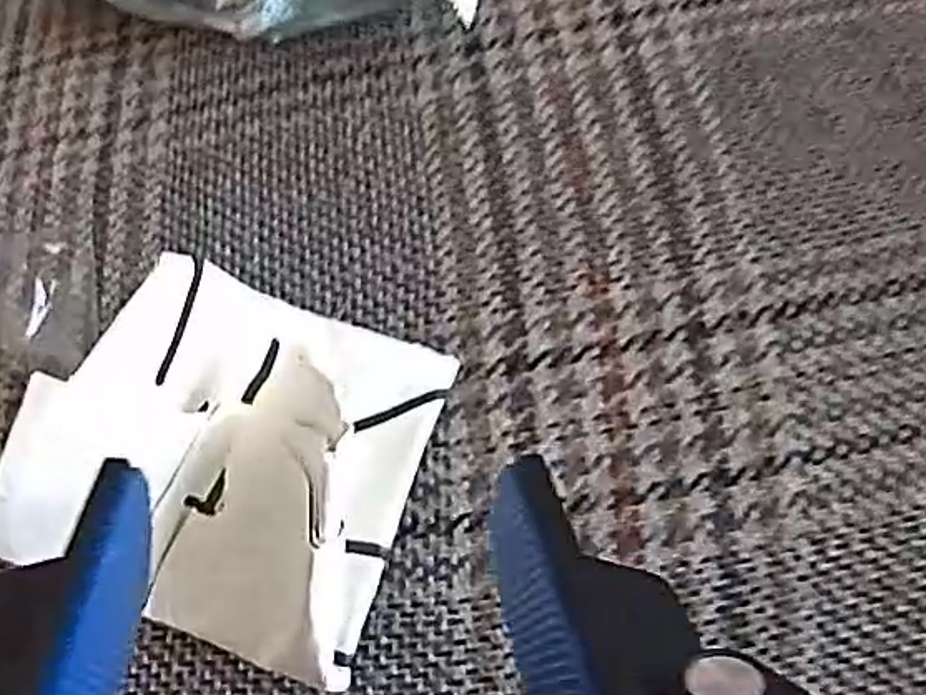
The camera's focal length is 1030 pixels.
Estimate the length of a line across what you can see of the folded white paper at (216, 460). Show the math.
Real size ≈ 6.0 cm
Edges: (156, 619), (279, 299)
Size in the image = √((279 − 156)² + (619 − 299)²) = 343 px
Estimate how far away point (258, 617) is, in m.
0.159
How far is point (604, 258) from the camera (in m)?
0.187
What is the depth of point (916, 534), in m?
0.142
